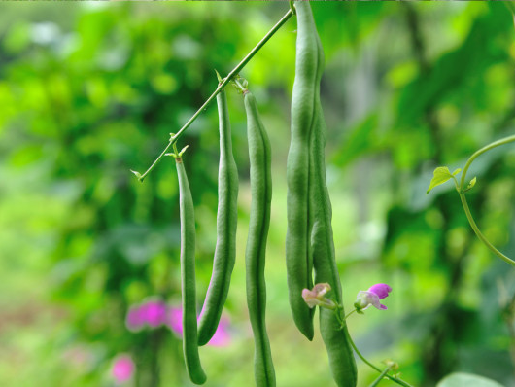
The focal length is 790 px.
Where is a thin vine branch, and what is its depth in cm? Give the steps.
Location: (221, 87)
Edges: (139, 179), (292, 10)
Apparent span = √((292 − 139)² + (179 − 10)²) = 228 px
Physical span ≈ 12.2 cm
Depth = focal length × physical span / apparent span = 790 × 12.2 / 228 = 42.3 cm
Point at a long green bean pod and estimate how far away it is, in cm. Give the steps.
Location: (222, 228)
Edges: (206, 343), (223, 90)
Apparent span = √((223 − 206)² + (343 − 90)²) = 254 px
Physical span ≈ 13.4 cm
Depth = focal length × physical span / apparent span = 790 × 13.4 / 254 = 41.7 cm
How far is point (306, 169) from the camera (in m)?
0.40
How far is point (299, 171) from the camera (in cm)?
39.6
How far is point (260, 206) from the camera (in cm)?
40.7
